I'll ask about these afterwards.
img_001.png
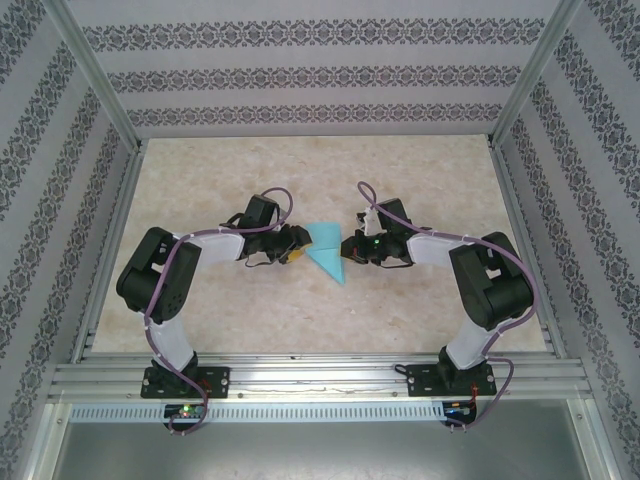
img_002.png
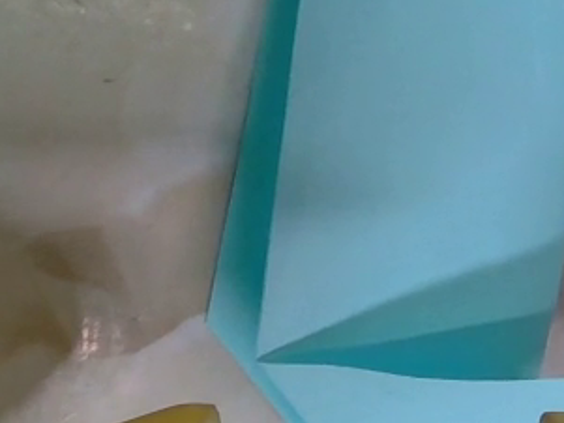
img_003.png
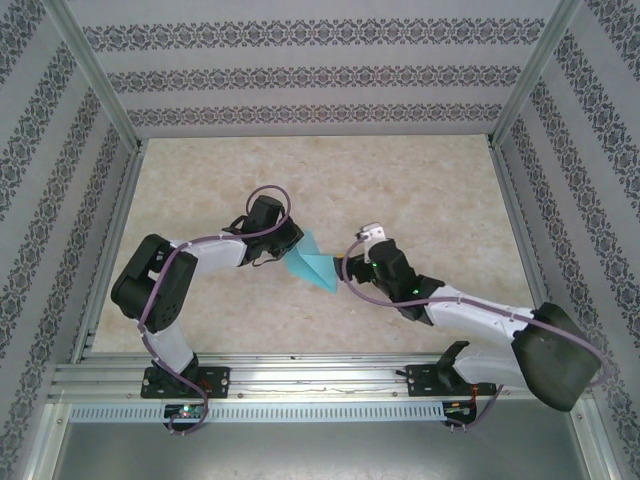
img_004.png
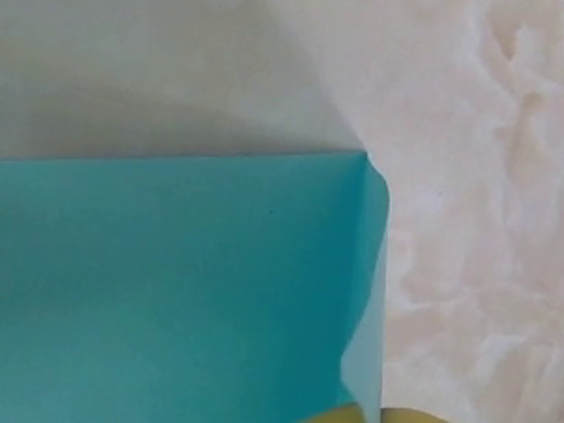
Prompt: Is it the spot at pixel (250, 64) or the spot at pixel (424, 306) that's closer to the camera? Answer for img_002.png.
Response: the spot at pixel (250, 64)

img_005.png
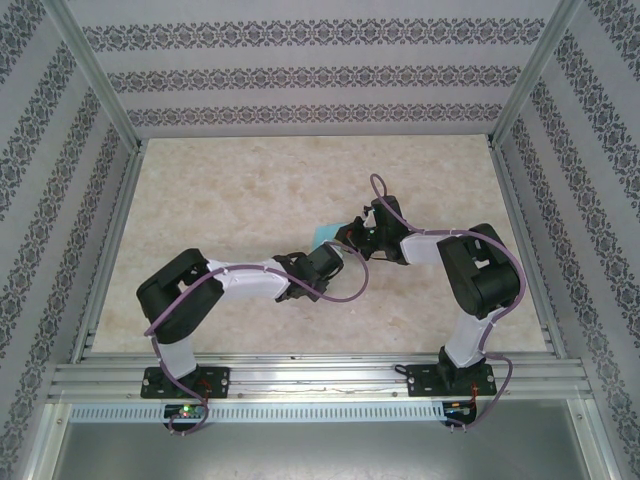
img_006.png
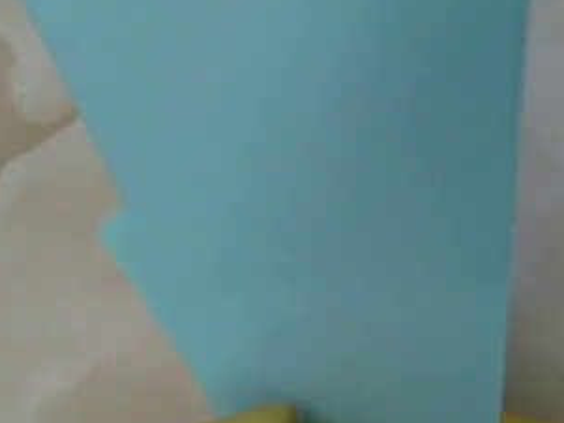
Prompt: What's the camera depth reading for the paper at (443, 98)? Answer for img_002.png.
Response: 5.2 inches

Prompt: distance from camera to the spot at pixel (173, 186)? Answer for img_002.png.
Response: 4.0 inches

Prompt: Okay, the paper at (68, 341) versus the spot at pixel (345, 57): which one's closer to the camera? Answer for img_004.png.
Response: the paper at (68, 341)

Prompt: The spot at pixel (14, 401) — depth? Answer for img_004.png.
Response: 4.4 inches

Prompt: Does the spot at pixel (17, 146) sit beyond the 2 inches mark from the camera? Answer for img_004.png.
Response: yes

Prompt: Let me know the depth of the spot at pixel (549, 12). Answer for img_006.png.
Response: 3.6 inches

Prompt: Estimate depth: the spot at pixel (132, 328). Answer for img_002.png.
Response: 4.2 inches

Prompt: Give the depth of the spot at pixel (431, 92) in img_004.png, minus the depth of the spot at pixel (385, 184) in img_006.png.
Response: 2.2 inches

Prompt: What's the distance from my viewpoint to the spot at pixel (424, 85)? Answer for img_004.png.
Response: 5.9 inches

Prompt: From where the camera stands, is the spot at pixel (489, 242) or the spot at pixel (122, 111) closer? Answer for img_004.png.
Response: the spot at pixel (122, 111)

